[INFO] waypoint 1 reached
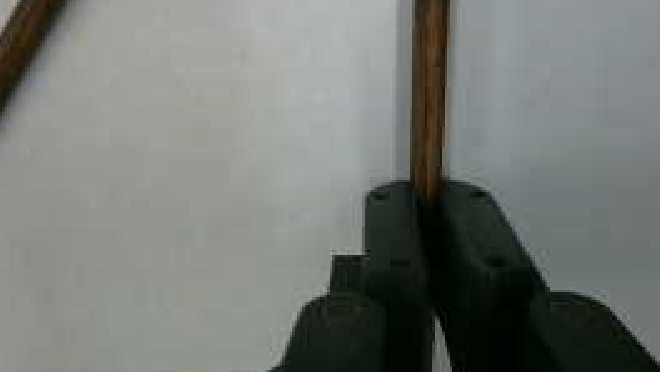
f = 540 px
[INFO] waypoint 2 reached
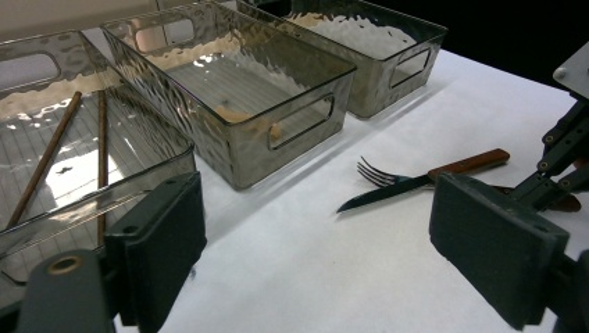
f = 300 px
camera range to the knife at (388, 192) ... 27.3 cm
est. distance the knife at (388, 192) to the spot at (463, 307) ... 10.5 cm
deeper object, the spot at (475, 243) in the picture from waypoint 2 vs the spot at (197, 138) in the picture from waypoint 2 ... the spot at (197, 138) in the picture from waypoint 2
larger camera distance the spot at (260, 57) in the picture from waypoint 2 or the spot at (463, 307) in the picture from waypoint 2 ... the spot at (260, 57) in the picture from waypoint 2
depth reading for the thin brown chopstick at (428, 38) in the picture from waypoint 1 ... 9.9 cm
